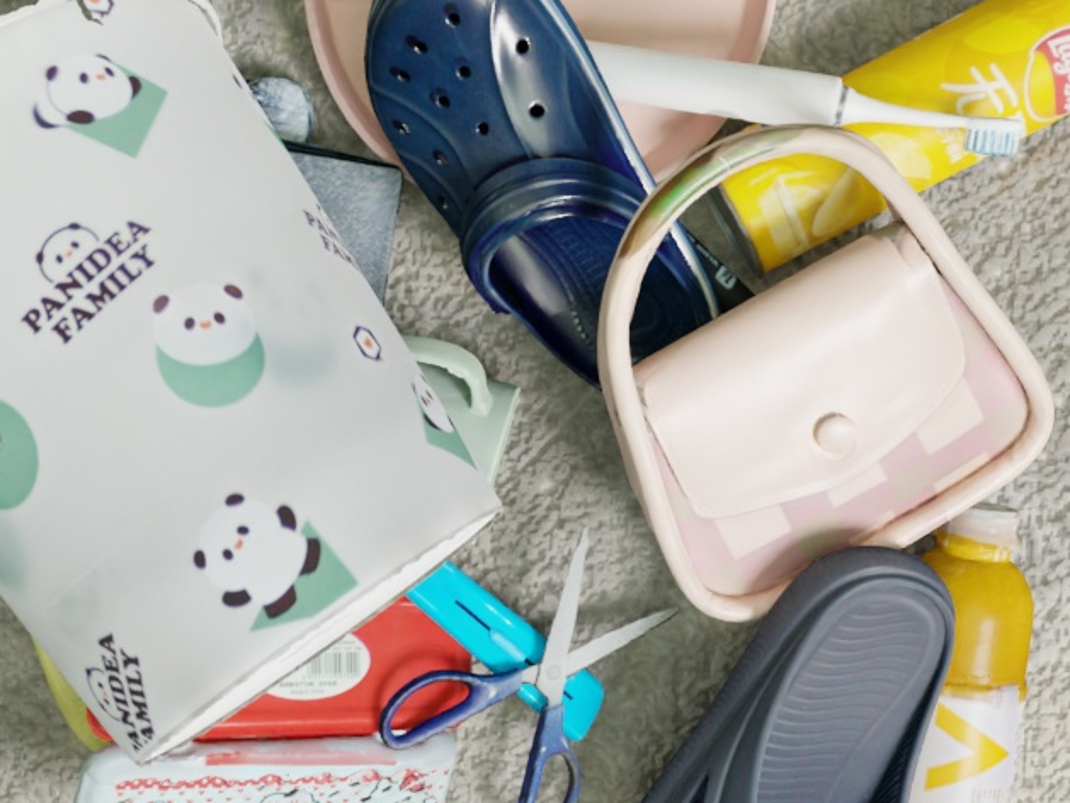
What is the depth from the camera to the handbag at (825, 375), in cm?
70.7
